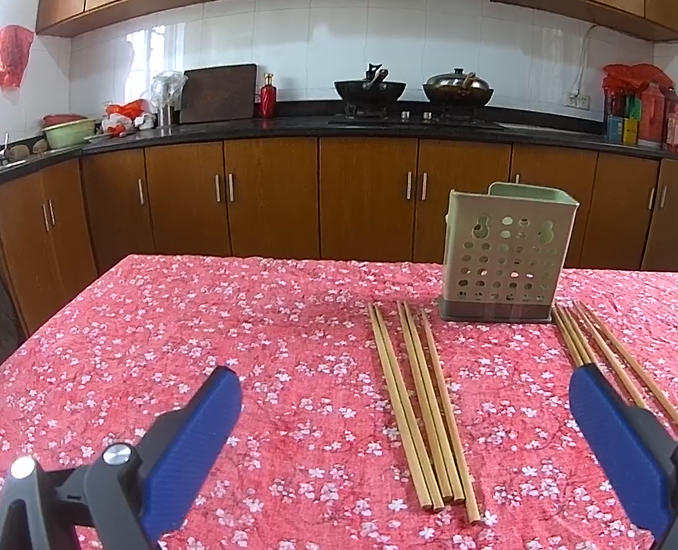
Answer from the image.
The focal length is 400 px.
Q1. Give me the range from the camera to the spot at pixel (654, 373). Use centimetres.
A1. ~29.1 cm.

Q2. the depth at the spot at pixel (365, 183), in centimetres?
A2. ~147.9 cm.

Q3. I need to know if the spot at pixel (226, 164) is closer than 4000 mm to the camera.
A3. Yes.

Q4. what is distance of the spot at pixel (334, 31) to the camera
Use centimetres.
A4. ~172.8 cm.

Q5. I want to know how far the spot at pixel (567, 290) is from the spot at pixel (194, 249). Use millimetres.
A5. ~1492 mm.

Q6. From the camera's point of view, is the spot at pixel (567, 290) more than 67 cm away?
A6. No.

